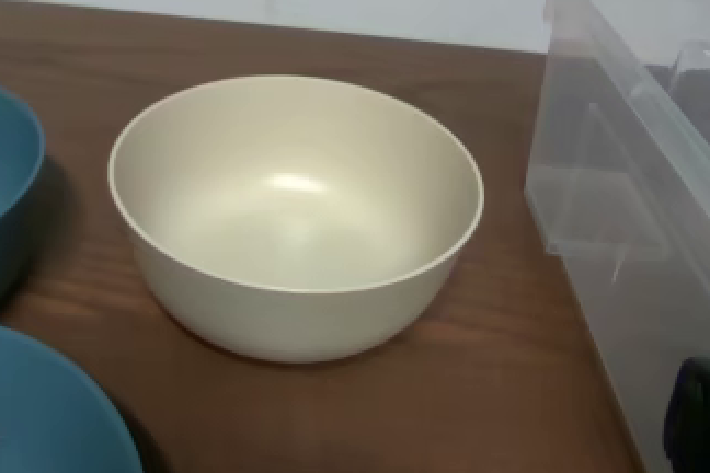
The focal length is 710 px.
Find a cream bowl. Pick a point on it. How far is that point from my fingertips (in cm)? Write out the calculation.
Where the fingertips would meet: at (307, 399), depth ≈ 9.5 cm
Cream bowl: at (296, 189), depth ≈ 40.0 cm
Forward = object depth - fingertip depth = 40.0 - 9.5 = 30.5 cm
Right of the fingertips ≈ -0.9 cm
Down from the fingertips ≈ -1.1 cm
Distance = √(forward² + right² + down²) = √(30.5² + (-0.9)² + (-1.1)²) = 30.5 cm
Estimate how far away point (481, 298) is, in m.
0.35
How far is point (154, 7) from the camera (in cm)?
62.0
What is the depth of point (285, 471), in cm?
26.4
